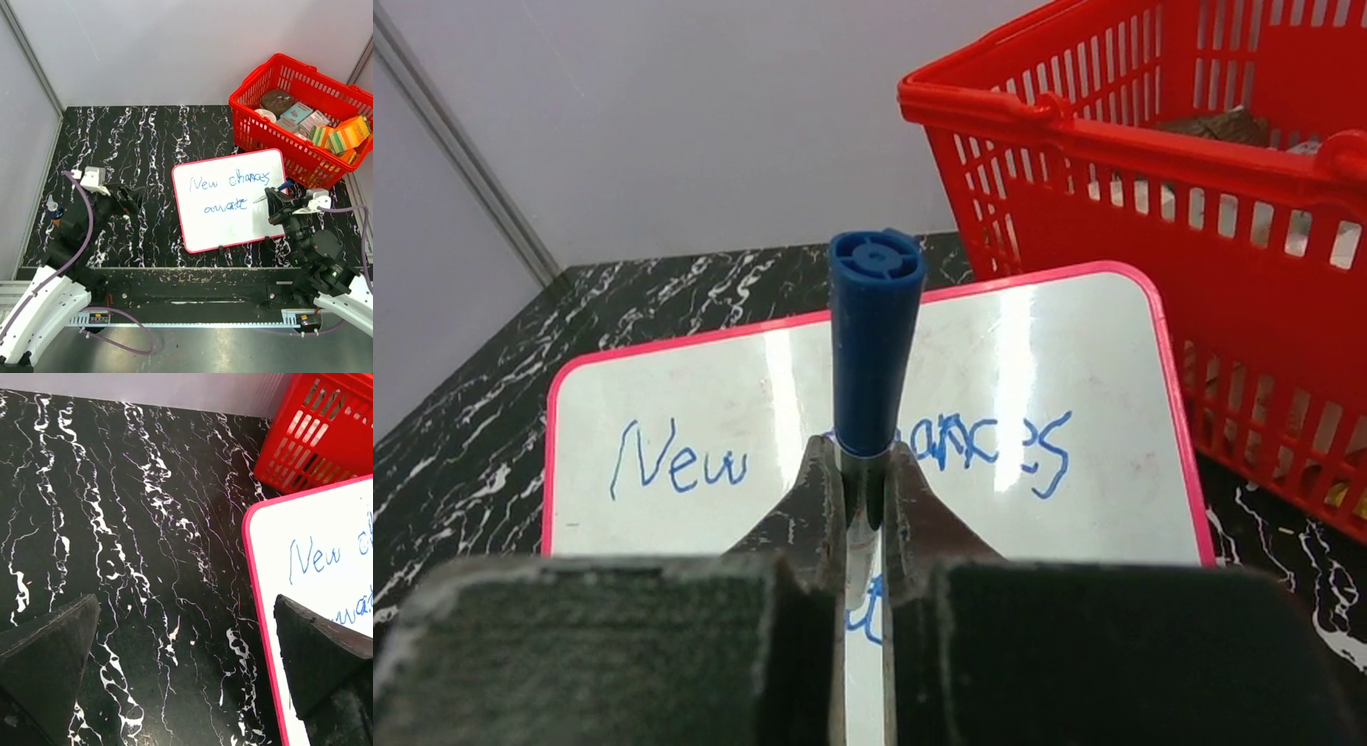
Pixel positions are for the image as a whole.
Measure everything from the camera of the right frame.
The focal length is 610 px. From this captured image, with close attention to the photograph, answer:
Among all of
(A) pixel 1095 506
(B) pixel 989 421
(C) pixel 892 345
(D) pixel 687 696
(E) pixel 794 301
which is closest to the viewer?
(D) pixel 687 696

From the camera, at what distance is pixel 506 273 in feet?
2.947

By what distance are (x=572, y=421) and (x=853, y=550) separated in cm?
28.3

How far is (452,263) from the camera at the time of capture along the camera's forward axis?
823 millimetres

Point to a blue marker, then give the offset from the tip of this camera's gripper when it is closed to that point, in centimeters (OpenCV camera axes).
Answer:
(873, 335), offset (0.1, -2.5, -6.9)

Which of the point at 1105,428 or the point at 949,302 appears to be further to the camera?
the point at 949,302

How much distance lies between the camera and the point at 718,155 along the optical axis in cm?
75.1

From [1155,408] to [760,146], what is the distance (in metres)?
0.600

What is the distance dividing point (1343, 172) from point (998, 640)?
259mm

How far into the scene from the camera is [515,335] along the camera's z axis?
82.5cm

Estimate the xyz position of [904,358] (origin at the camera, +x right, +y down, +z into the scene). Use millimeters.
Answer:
(4, -3, 88)

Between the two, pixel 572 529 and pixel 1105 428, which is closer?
pixel 1105 428

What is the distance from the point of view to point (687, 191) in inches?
31.56

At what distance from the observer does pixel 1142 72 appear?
53.7 centimetres

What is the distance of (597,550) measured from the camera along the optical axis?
1.102 ft

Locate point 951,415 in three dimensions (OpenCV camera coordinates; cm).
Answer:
(3.7, 1.8, 29.9)

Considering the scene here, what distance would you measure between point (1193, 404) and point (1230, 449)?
0.040 metres

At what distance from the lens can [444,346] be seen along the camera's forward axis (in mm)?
813
